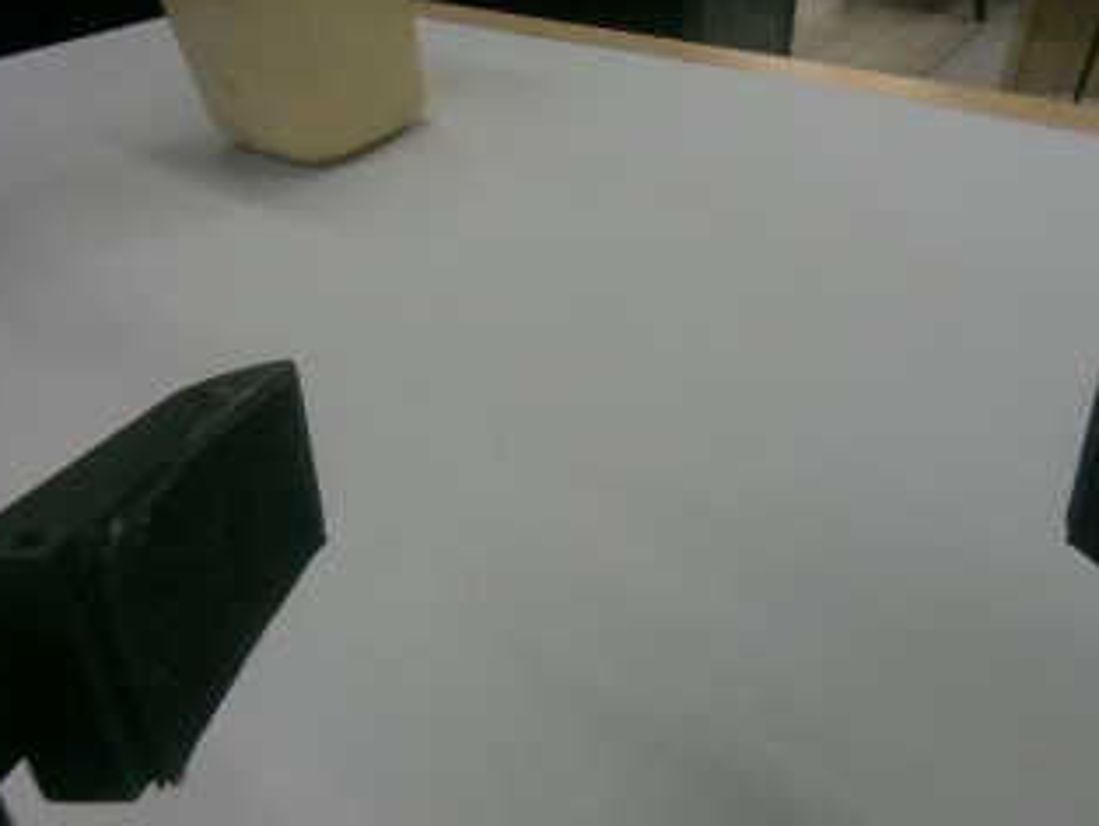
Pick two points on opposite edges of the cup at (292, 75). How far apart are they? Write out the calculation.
True size ≈ 9.8 cm
Edge pixels: (194, 75), (421, 75)
Size in the image = 421 - 194 = 227 px
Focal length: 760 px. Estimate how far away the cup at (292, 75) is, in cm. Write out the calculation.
Distance = focal length · true size / size in the image = 760 · 9.8 / 227 = 32.8 cm
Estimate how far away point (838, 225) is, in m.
0.292
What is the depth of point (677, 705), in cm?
14.9
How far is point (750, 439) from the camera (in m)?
0.205
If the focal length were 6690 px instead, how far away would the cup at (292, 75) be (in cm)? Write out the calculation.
Distance = focal length · true size / size in the image = 6690 · 9.8 / 227 = 288.8 cm
